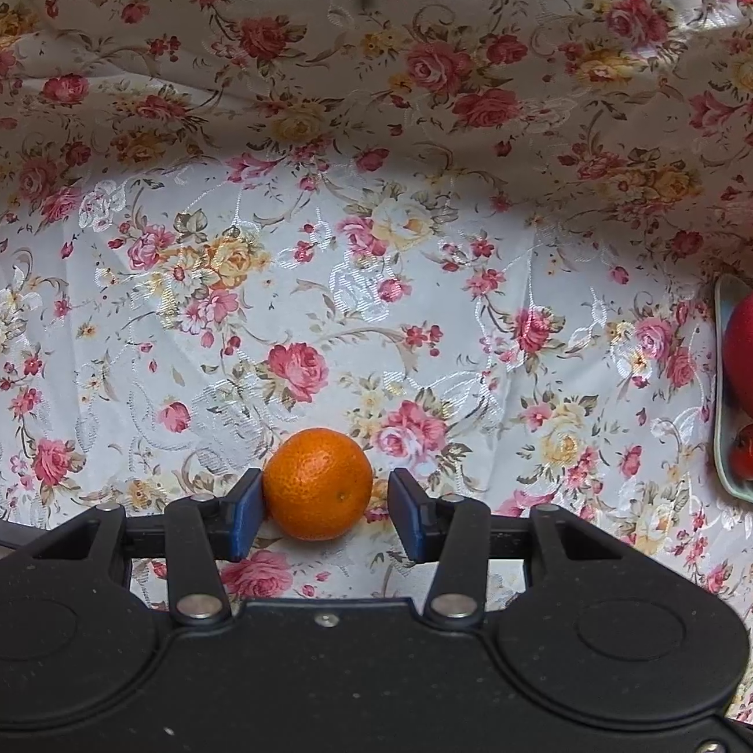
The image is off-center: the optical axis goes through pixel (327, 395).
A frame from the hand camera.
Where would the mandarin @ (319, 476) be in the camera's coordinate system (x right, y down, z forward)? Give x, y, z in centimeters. (-0.3, 3.3, 14.0)
